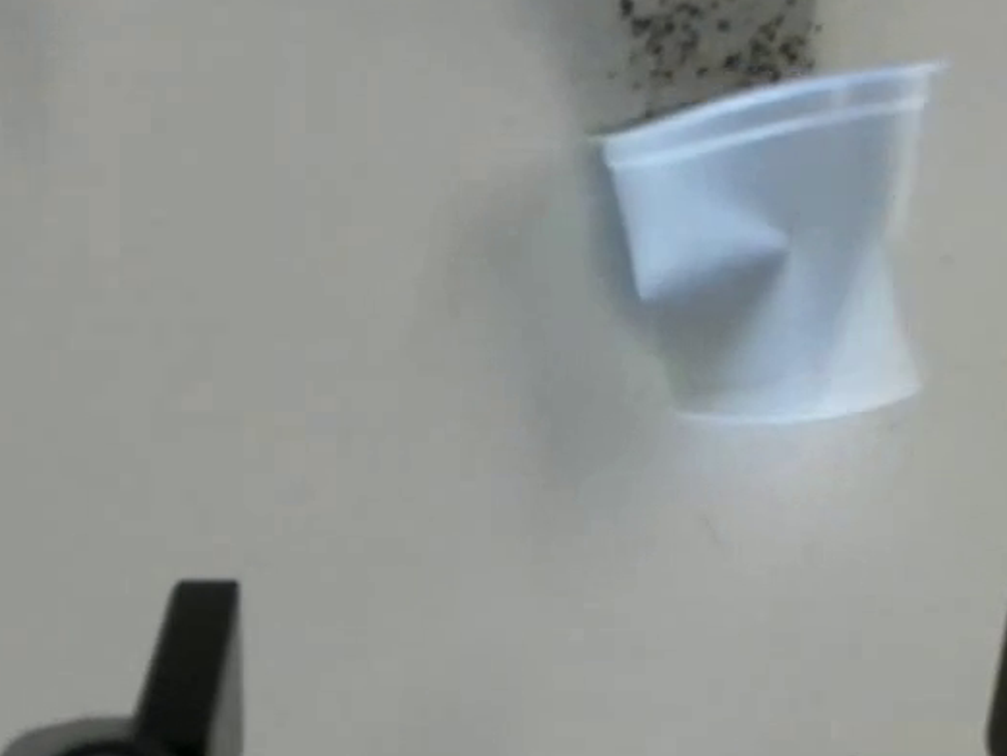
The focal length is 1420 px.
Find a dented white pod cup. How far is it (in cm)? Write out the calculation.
Pixel: (781, 258)
Opposite edges: (761, 87), (803, 419)
Apparent size = √((803 − 761)² + (419 − 87)²) = 335 px
Real size ≈ 5.2 cm
Depth = focal length × real size / apparent size = 1420 × 5.2 / 335 = 22.0 cm
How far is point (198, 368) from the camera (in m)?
0.237
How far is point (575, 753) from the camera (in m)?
0.238
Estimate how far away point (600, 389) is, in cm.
23.4
